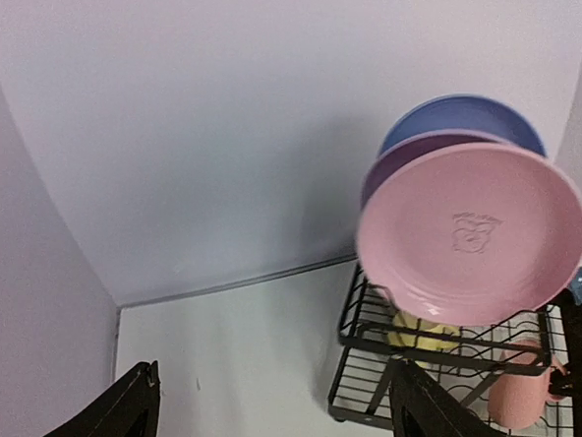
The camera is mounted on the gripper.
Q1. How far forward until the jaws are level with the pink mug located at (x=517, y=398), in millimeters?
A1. 99

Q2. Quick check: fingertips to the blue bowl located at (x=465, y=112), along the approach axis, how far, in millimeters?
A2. 219

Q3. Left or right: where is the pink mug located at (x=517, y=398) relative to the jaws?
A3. right

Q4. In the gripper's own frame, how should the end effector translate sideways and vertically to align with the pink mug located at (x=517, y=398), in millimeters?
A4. right by 286, down by 232

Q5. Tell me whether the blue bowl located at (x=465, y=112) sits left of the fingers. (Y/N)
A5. N

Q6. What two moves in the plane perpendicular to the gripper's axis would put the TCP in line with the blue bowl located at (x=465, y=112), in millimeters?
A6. right by 175, up by 56

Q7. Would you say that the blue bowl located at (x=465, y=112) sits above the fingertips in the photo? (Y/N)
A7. Y

